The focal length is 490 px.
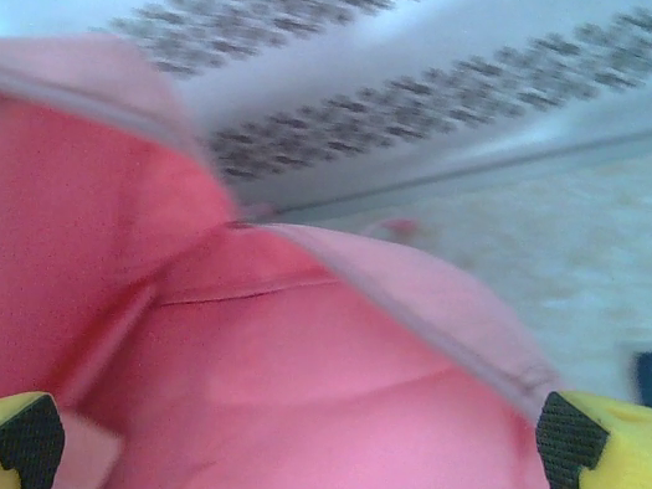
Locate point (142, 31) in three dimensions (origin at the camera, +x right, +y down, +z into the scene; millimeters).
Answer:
(-160, -185, 410)

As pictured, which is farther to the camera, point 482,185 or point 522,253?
point 482,185

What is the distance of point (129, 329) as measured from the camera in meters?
0.355

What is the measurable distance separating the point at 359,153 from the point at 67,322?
1.017ft

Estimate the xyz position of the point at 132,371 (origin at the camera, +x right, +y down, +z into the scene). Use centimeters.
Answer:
(-13.7, 9.0, 33.9)

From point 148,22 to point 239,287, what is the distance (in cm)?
24.0

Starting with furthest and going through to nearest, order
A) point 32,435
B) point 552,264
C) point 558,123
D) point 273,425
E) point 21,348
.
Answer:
1. point 558,123
2. point 552,264
3. point 273,425
4. point 21,348
5. point 32,435

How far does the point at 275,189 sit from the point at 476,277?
0.792 ft

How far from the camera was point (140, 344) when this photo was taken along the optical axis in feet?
1.153

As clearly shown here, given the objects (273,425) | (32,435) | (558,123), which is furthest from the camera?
(558,123)

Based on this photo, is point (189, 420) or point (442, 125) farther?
point (442, 125)

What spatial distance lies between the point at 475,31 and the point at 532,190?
0.145m

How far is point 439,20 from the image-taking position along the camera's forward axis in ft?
1.273

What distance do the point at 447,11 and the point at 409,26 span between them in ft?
0.101

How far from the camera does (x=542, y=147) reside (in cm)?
46.4

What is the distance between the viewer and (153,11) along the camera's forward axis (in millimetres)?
396

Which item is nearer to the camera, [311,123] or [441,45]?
[441,45]

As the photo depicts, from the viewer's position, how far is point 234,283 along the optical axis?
0.372 metres

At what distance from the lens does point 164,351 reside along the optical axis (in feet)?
1.145

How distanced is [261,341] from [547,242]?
23.8cm

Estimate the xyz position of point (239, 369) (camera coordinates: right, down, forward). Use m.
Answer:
(-0.060, 0.086, 0.337)

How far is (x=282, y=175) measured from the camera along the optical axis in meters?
0.524

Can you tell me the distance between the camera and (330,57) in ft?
1.369
